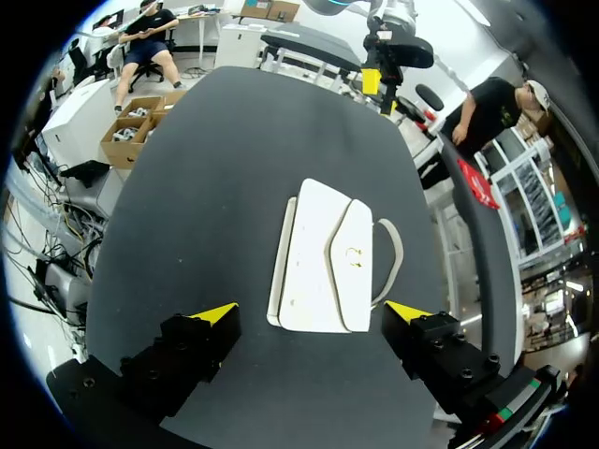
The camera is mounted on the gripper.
does the spot at pixel (338,245) exceed 10 cm in distance from the camera
Format: JSON
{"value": true}

does the spot at pixel (324,397) exceed 14 cm in distance from the camera
Format: JSON
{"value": true}

does the spot at pixel (275,307) exceed 37 cm in distance from the camera
Format: JSON
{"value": false}

does the spot at pixel (362,137) exceed 30 cm in distance from the camera
Format: JSON
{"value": true}

does the spot at pixel (430,320) exceed 10 cm in distance from the camera
Format: JSON
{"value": false}

